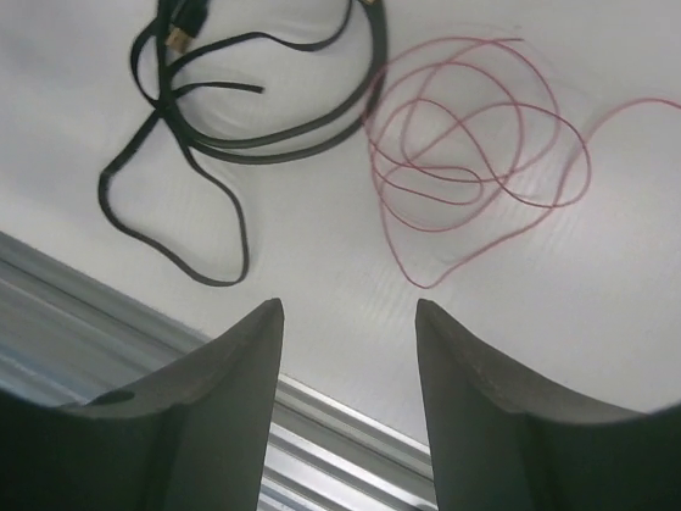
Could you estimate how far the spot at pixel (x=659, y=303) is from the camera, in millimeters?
The camera is 267 millimeters from the spot at pixel (x=659, y=303).
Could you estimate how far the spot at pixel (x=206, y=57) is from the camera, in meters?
About 0.296 meters from the camera.
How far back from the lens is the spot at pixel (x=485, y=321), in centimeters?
Roughly 29.4 centimeters.
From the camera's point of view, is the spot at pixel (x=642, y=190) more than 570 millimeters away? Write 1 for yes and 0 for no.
0
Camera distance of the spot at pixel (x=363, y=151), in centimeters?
It's about 28.7 centimeters away.
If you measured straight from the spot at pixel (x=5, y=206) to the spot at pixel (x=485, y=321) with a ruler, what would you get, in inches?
Estimated: 14.2 inches.
